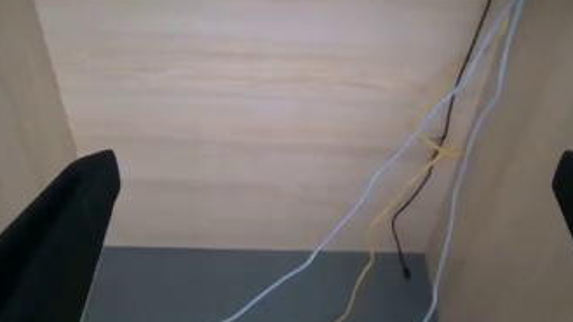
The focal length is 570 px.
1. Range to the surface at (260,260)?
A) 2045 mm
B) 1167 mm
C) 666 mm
B
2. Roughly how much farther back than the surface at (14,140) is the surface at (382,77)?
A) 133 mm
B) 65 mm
A
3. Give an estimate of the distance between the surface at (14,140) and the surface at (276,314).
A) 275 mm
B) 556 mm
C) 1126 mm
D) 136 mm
B
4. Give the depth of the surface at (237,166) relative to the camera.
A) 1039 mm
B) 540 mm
A
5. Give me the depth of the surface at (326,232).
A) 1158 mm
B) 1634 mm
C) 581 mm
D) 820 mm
A
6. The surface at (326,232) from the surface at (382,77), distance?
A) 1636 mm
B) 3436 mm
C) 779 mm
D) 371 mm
D
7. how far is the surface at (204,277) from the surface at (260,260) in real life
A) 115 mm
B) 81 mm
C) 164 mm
A
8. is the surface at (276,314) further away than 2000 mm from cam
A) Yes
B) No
B
